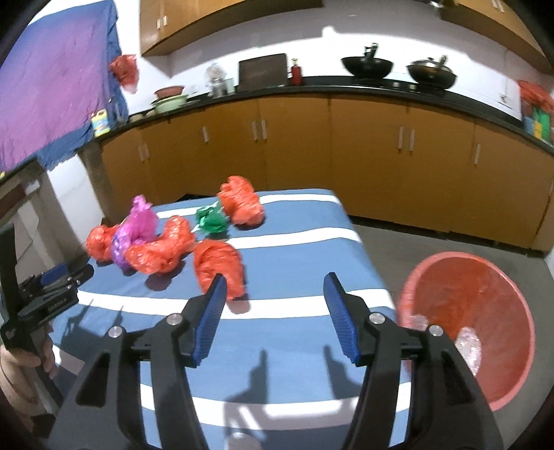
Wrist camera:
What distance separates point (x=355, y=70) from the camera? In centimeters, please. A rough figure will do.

87 cm

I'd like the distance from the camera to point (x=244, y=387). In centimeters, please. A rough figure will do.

16 cm

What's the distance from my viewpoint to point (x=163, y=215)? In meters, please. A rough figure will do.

0.46 m

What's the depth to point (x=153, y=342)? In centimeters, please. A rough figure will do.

6 cm

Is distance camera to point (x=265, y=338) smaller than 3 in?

no

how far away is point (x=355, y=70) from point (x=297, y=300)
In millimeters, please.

1196 mm

